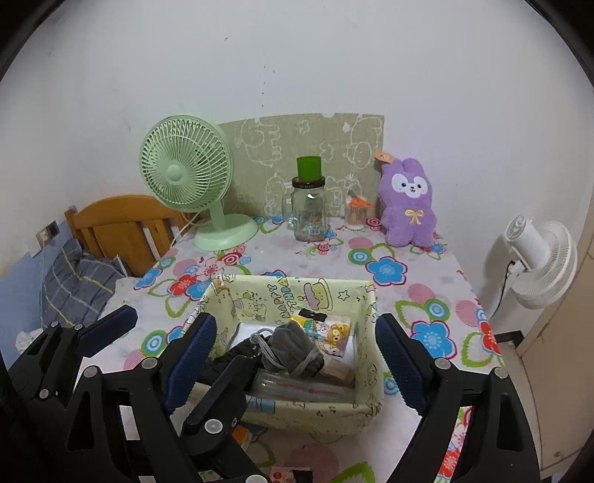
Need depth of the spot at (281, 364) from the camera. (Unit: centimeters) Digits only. 20.3
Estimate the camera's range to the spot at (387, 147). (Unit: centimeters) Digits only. 49.9
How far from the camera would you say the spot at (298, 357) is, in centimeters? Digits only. 20.4
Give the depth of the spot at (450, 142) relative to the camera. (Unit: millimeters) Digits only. 446
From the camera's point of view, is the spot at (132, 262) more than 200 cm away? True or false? false
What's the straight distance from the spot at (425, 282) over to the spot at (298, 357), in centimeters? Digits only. 29.9
